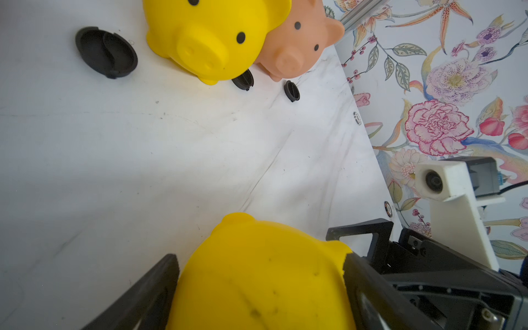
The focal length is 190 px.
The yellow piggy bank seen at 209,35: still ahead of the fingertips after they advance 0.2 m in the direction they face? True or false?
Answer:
False
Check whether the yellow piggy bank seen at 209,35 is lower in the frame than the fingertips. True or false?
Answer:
False
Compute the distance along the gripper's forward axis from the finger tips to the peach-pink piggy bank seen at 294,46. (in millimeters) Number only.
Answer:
189
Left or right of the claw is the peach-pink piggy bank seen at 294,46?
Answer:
right
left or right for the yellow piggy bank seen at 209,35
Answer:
left
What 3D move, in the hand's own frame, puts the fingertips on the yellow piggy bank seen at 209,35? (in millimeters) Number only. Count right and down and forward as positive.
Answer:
[-36, -103, 88]
